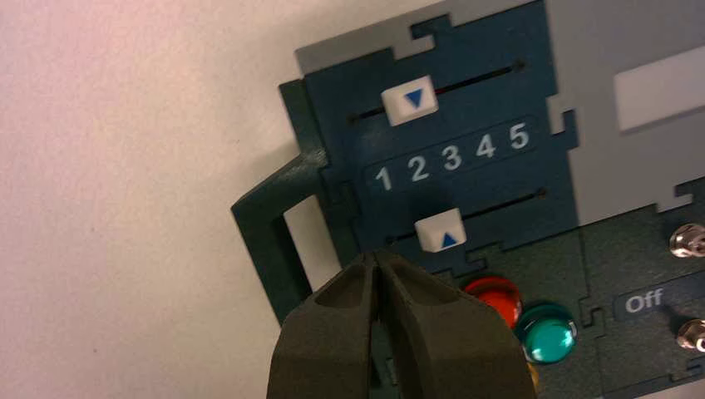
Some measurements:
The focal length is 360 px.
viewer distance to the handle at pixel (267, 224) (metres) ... 0.155
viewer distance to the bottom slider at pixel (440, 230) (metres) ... 0.146
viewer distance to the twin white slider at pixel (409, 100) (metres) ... 0.130
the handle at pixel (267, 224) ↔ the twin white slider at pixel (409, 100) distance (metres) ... 0.078
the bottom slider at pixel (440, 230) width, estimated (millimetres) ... 19
